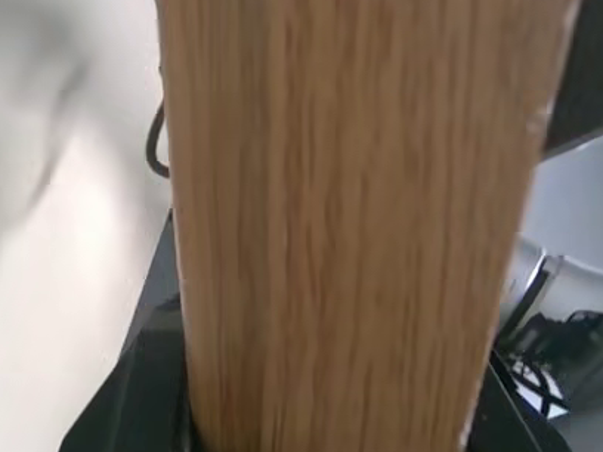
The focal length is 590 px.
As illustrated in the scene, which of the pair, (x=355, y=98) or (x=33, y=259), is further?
(x=33, y=259)

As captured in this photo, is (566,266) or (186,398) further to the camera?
(566,266)

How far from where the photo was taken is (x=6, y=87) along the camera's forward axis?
28.7 centimetres

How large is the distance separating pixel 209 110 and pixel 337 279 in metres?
0.020

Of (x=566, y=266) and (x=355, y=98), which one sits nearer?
(x=355, y=98)

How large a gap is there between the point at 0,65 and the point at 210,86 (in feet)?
0.935

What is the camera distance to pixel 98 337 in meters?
0.286

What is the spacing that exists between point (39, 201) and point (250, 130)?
0.258 metres

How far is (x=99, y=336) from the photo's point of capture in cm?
28.8

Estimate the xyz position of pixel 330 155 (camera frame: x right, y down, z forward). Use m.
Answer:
(0.003, -0.006, 0.054)

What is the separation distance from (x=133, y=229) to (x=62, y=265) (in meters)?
0.087

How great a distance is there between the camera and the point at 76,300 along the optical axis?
28.0 centimetres

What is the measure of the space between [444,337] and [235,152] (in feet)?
0.090

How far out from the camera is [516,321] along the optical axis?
0.366 metres

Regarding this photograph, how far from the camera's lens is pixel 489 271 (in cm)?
5.9

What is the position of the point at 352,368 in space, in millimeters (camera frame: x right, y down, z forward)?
(5, 14, 58)

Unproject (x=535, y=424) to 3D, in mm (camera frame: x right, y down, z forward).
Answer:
(26, 23, 67)

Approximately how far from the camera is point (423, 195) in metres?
0.056

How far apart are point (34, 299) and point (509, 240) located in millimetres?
241

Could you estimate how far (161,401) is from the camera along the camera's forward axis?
2.51 inches

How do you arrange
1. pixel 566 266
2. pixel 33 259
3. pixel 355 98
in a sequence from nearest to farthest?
pixel 355 98
pixel 33 259
pixel 566 266

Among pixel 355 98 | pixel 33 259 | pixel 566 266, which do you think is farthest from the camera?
pixel 566 266

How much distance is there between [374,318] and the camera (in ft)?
0.188
